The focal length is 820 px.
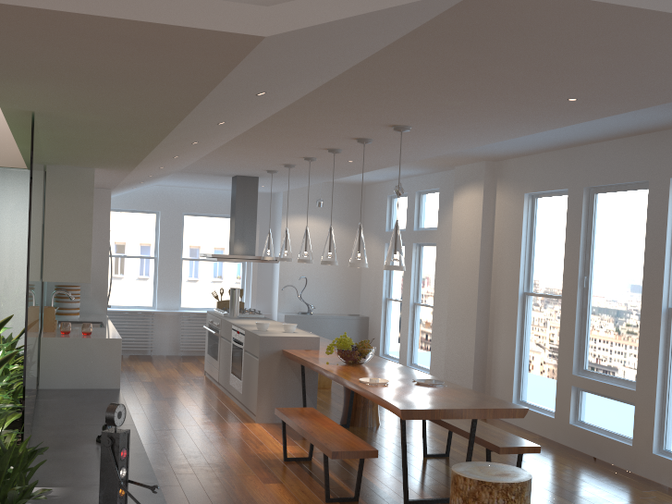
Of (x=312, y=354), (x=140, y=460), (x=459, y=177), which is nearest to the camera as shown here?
(x=140, y=460)

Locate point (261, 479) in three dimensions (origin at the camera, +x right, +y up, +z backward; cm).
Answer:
(-53, -162, -577)

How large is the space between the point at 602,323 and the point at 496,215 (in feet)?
6.65

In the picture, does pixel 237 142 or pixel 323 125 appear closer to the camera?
pixel 323 125

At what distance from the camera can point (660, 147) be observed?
6513 mm

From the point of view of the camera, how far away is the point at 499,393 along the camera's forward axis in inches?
338

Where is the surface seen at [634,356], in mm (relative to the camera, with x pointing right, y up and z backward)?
(2438, -856, -6757)

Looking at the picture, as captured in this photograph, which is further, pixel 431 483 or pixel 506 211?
pixel 506 211

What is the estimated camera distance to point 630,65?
3.73 metres

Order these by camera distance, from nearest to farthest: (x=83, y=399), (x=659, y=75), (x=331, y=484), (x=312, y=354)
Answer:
(x=659, y=75) < (x=331, y=484) < (x=83, y=399) < (x=312, y=354)

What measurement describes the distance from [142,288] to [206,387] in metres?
3.14

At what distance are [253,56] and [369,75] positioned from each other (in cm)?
143

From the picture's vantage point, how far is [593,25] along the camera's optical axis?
3.14 meters

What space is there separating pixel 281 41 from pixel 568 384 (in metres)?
5.63

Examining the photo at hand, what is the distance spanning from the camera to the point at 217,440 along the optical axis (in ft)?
22.6

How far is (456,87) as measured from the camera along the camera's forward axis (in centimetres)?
434

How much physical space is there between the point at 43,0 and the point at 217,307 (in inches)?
324

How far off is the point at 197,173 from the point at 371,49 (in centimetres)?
656

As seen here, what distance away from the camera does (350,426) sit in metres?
7.75

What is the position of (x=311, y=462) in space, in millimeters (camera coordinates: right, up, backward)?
(-187, -1642, -6318)

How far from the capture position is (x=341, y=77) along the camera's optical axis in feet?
13.8

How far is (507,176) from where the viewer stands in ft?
28.4

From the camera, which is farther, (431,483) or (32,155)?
(431,483)
